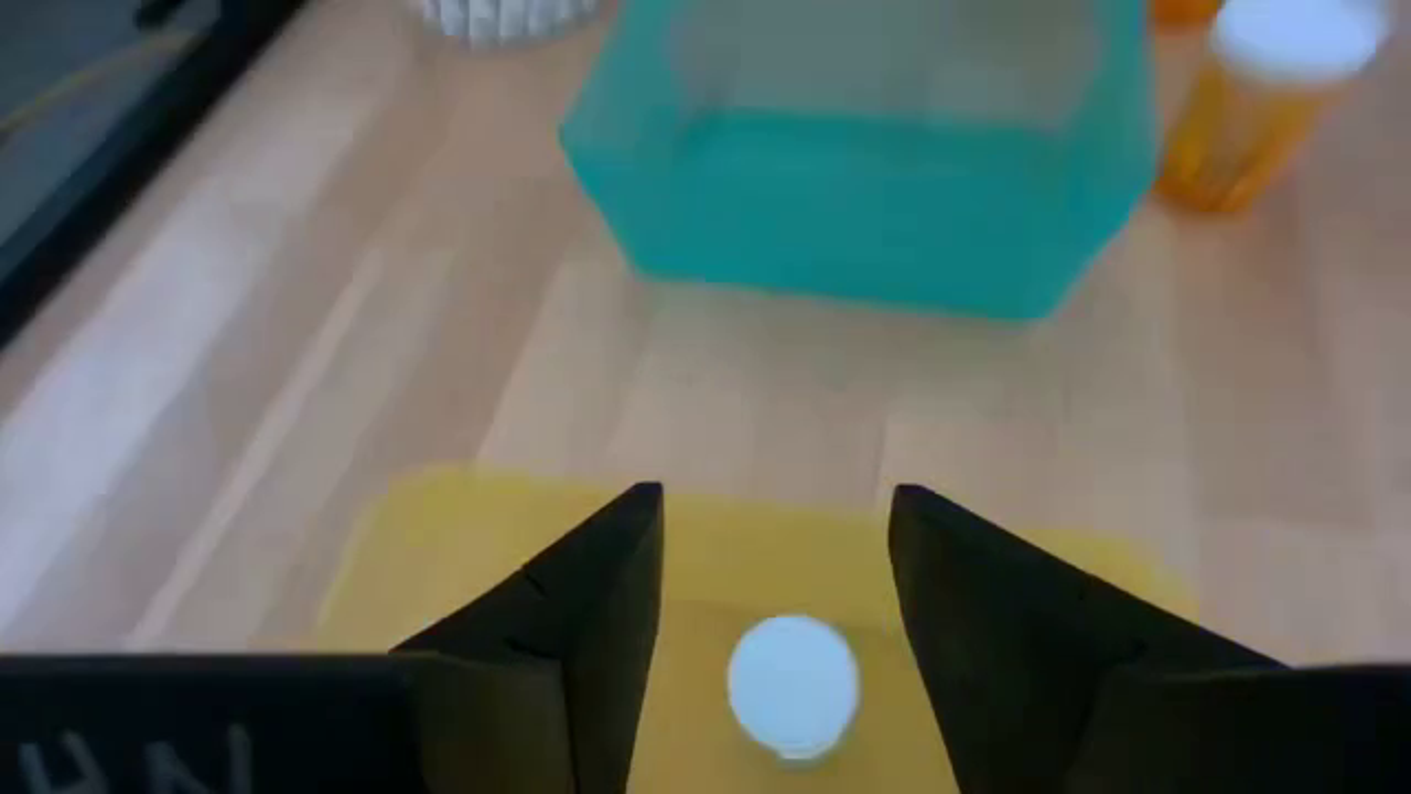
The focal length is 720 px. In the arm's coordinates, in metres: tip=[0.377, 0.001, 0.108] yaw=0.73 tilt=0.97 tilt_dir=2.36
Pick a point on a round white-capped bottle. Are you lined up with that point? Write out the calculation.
Round white-capped bottle: pixel (792, 682)
Going straight down, the gripper lands at: (782, 631)
Gap right in the image ≈ 0.001 m
Gap up in the image ≈ -0.009 m
Image right, in the arm's axes = (cos(yaw), sin(yaw)) = (cos(0.73), sin(0.73)) = (0.745, 0.667)
Image up, in the arm's axes = (-sin(yaw), cos(yaw)) = (-0.667, 0.745)
Move = gap right × image right + gap up × image up = 0.001 × (0.745, 0.667) + (-0.009) × (-0.667, 0.745) = (0.007, -0.006) m
New position = tip + move = (0.377, 0.001) + (0.007, -0.006) = (0.384, -0.005) m
Length of the move = √(0.007² + (-0.006)²) = 0.009 m
Lined up (within 0.02 m)? 0.009 < 0.02, so yes
